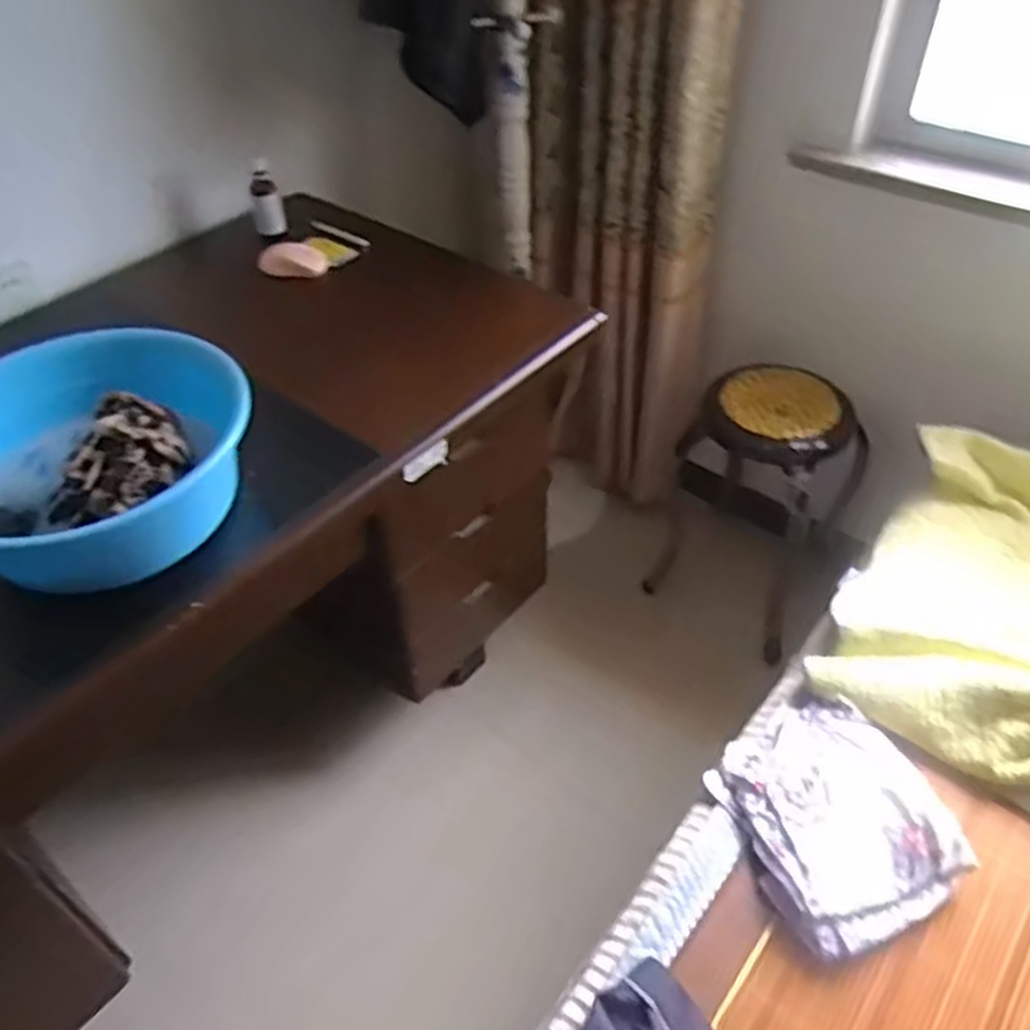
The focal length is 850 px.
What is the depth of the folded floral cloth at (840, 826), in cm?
95.8
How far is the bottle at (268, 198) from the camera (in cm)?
136.7
